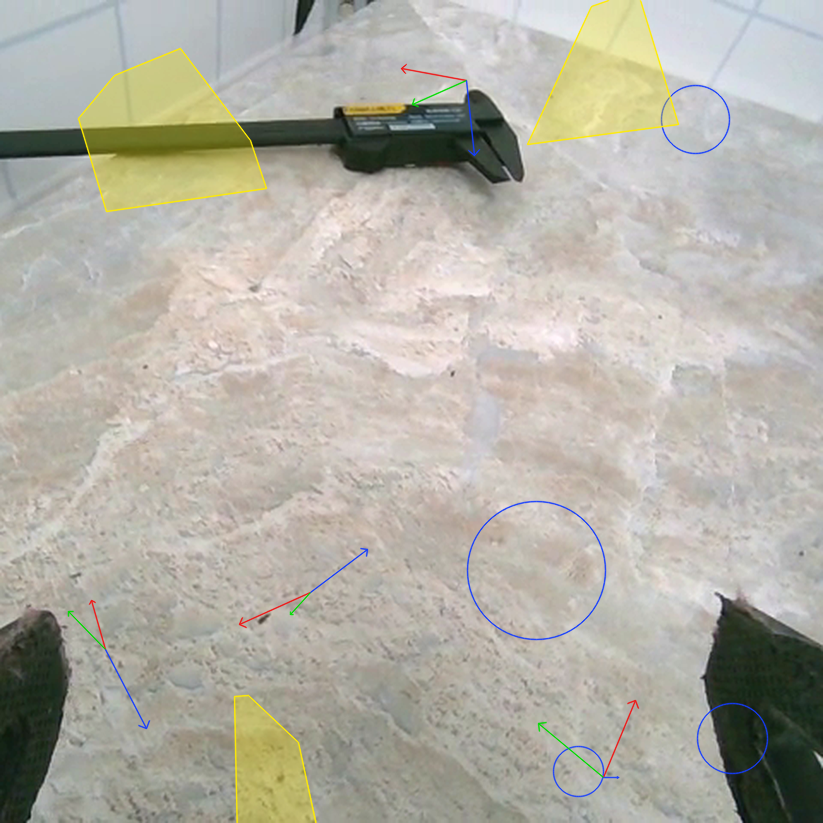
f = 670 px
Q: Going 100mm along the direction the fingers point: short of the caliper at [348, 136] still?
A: Yes
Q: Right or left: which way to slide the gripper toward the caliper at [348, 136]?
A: left
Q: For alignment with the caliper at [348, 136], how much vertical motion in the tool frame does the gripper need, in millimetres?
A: up: 47
